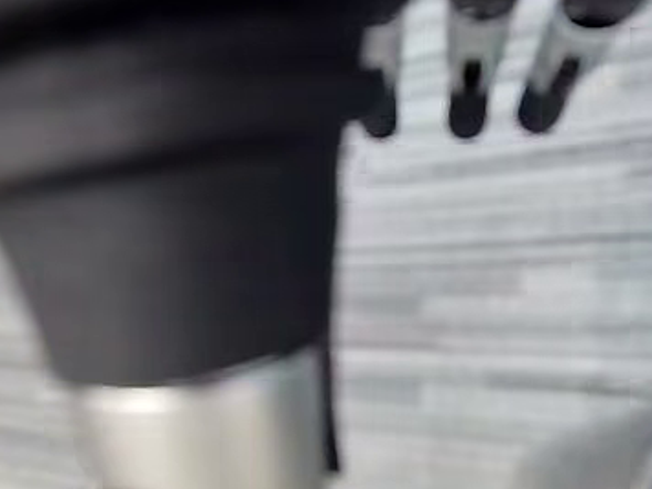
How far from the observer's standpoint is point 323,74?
54 millimetres

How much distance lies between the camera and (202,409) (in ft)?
0.181

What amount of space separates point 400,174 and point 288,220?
0.589 m

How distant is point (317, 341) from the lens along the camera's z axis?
61 mm

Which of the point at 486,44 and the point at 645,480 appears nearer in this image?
the point at 486,44

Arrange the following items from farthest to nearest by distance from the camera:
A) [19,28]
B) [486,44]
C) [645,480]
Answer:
[645,480]
[486,44]
[19,28]

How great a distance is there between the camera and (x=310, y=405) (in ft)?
0.198

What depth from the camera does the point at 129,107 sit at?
47 millimetres

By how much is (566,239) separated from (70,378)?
1.668ft

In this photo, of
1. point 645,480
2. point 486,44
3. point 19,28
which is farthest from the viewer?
point 645,480

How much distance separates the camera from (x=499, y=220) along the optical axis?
0.544 m

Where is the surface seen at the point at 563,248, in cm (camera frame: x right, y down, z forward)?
(22.3, 0.3, 49.9)

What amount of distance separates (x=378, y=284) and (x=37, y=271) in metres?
0.553

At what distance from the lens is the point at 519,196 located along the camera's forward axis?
540 mm

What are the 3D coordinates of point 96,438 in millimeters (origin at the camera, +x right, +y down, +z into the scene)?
(-23, 20, 58)

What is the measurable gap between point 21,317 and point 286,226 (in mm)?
1047

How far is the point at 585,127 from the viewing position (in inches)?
20.65

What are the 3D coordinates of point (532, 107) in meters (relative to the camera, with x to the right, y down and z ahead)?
(0.060, -0.040, 0.157)

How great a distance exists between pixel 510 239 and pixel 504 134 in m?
0.119

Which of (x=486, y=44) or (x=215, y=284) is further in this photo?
(x=486, y=44)

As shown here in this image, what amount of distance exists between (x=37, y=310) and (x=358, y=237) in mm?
585

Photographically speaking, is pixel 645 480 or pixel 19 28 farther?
pixel 645 480

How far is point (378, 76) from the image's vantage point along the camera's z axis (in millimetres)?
62
